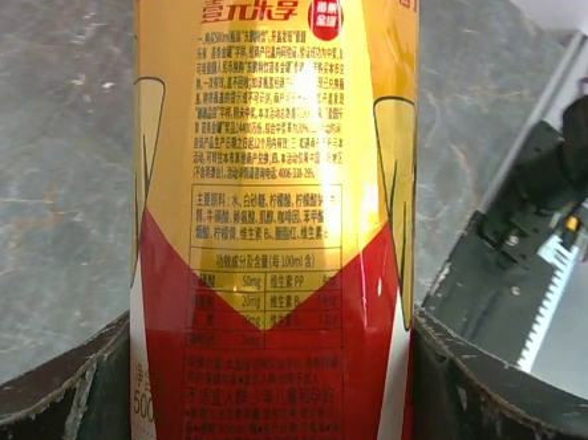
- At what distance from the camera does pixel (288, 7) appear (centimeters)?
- The camera is 9.6 centimeters from pixel (288, 7).
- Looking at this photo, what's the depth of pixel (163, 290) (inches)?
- Roughly 3.9 inches from the viewpoint.
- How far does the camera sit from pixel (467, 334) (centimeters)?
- Around 49.9 centimeters.
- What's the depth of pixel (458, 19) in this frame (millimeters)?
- Somewhere near 671 millimeters.
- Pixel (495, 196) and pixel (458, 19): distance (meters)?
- About 0.246 meters apart.
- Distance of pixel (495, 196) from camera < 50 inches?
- Yes
